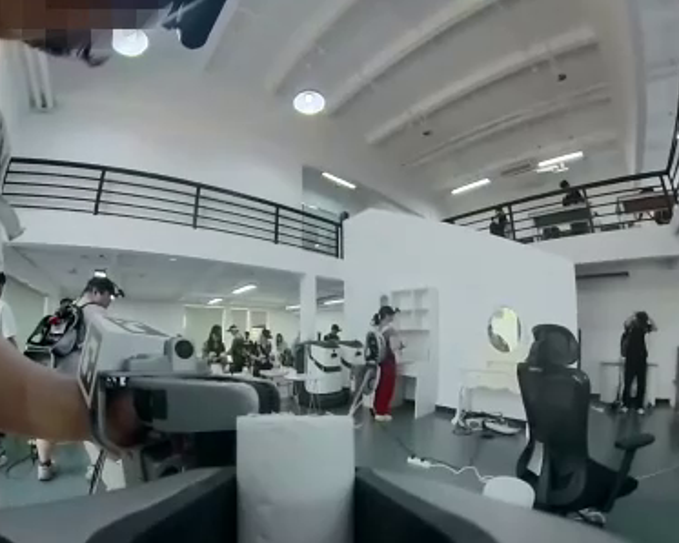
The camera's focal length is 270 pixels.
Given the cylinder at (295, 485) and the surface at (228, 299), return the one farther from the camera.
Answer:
surface at (228, 299)
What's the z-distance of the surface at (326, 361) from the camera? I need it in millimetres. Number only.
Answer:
4146
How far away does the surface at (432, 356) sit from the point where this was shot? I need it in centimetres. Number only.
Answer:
378.1
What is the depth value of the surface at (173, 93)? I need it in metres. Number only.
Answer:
4.018
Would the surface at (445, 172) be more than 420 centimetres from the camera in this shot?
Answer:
yes
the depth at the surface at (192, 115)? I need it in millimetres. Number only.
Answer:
4186
